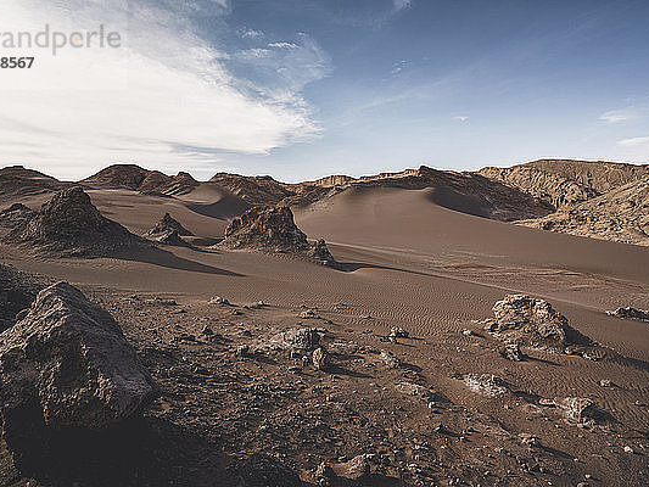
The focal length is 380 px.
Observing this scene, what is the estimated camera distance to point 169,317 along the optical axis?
5.94m

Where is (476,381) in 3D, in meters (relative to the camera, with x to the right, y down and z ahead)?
(1.78, 1.63, 4.55)

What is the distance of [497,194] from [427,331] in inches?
1888

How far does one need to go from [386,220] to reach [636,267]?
653 inches

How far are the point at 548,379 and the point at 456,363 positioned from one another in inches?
41.8

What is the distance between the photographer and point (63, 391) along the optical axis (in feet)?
7.05

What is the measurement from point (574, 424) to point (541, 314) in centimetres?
246

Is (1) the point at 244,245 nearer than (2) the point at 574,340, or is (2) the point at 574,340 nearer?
(2) the point at 574,340

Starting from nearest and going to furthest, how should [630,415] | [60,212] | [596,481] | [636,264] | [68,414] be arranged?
[68,414]
[596,481]
[630,415]
[60,212]
[636,264]

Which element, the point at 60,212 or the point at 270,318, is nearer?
the point at 270,318

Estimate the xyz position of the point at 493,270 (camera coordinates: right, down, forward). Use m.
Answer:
(6.85, 1.11, 15.76)

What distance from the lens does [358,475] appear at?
2.80 metres

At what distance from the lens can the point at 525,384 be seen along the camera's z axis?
15.1ft

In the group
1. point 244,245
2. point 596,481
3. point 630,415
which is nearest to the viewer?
point 596,481

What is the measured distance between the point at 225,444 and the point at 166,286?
238 inches

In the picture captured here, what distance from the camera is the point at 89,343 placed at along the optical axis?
2297mm

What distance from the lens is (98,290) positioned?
23.6 ft

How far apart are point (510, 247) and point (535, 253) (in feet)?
4.74

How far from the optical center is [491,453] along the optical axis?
3299mm

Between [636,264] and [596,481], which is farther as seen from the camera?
[636,264]

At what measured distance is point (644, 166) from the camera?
59.2 m

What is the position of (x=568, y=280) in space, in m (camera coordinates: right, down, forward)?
(9.04, 1.38, 14.56)

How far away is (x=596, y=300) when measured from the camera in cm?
1181
